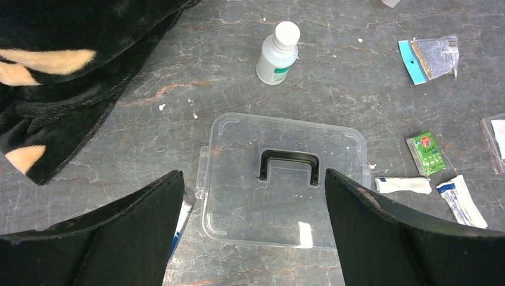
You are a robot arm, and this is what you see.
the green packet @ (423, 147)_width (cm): 3.7
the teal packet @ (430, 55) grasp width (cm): 8.7
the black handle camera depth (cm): 33.8
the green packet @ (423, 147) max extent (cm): 5.9
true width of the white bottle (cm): 4.4
